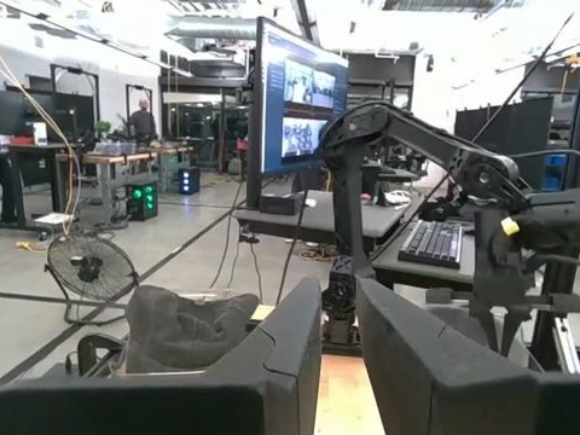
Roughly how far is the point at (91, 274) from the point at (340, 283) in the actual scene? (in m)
2.35 m
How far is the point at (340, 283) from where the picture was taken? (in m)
0.69 m
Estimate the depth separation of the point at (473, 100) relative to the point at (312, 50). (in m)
3.94 m
